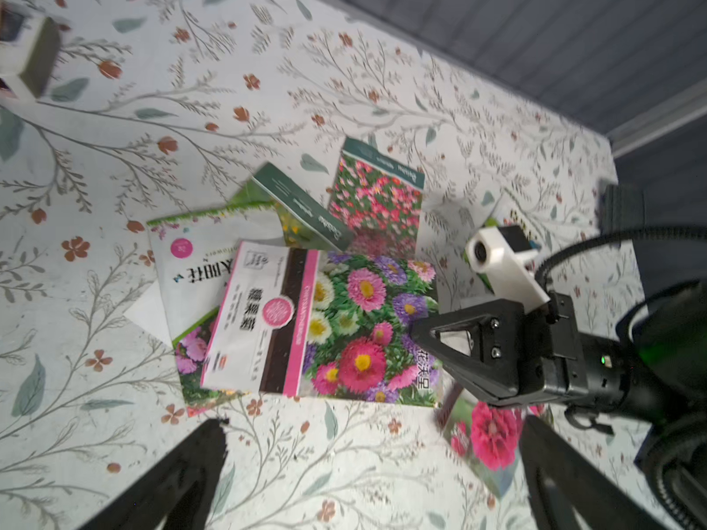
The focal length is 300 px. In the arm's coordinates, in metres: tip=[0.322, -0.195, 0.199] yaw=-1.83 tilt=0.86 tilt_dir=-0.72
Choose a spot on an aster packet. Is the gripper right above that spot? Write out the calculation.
Aster packet: at (332, 330)
Where the gripper would land: (280, 391)
Error right in the picture ~ 0.034 m
Error up in the picture ~ 0.039 m
Picture right, in the arm's axes = (cos(yaw), sin(yaw)) = (cos(-1.83), sin(-1.83)) = (-0.256, -0.967)
Picture up, in the arm's axes = (-sin(yaw), cos(yaw)) = (0.967, -0.256)
Move = error right * picture right + error up * picture up = 0.034 * (-0.256, -0.967) + 0.039 * (0.967, -0.256) = (0.029, -0.043) m
Target = tip + move = (0.322, -0.195) + (0.029, -0.043) = (0.351, -0.238) m
Distance to move = sqrt(0.029**2 + (-0.043)**2) = 0.052 m
Lined up (within 0.02 m)? 0.052 >= 0.02, so no
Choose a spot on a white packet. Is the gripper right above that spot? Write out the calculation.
White packet: at (199, 270)
Where the gripper would land: (280, 391)
Error right in the picture ~ -0.062 m
Error up in the picture ~ 0.087 m
Picture right, in the arm's axes = (cos(yaw), sin(yaw)) = (cos(-1.83), sin(-1.83)) = (-0.256, -0.967)
Picture up, in the arm's axes = (-sin(yaw), cos(yaw)) = (0.967, -0.256)
Move = error right * picture right + error up * picture up = -0.062 * (-0.256, -0.967) + 0.087 * (0.967, -0.256) = (0.100, 0.038) m
Target = tip + move = (0.322, -0.195) + (0.100, 0.038) = (0.422, -0.157) m
Distance to move = sqrt(0.100**2 + 0.038**2) = 0.107 m
Lined up (within 0.02 m)? 0.107 >= 0.02, so no
